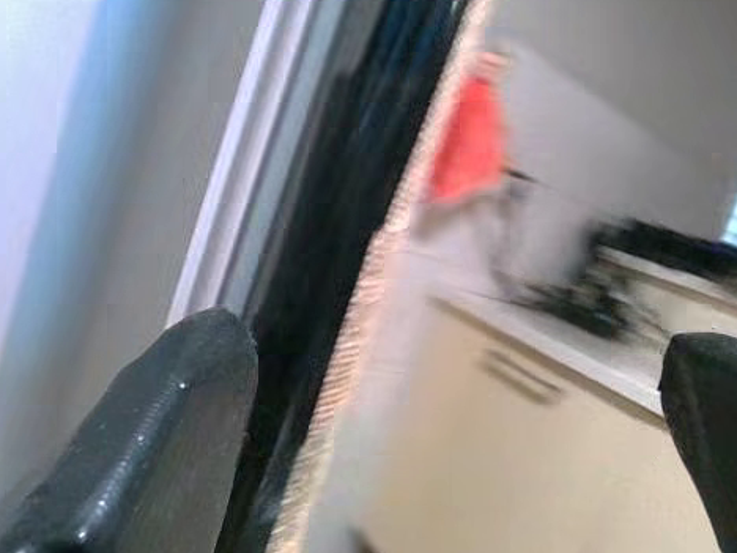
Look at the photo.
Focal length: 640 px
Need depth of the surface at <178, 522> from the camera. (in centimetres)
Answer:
~7.3 centimetres.
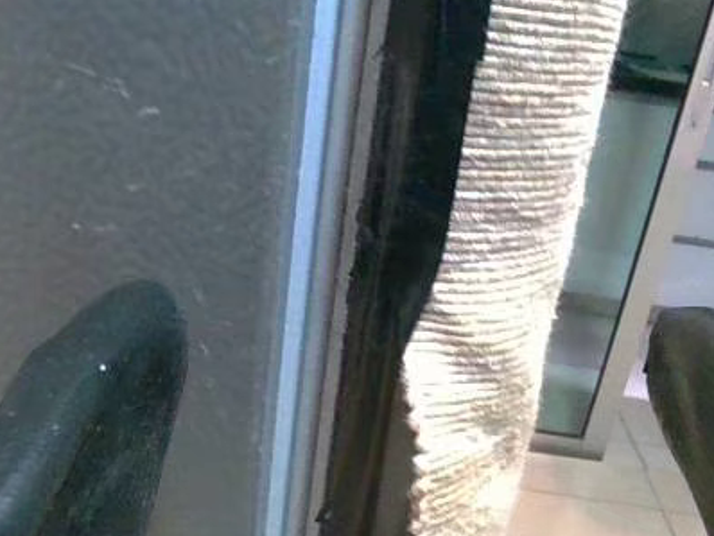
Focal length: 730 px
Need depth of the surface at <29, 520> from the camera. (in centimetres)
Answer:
~5.9 centimetres.
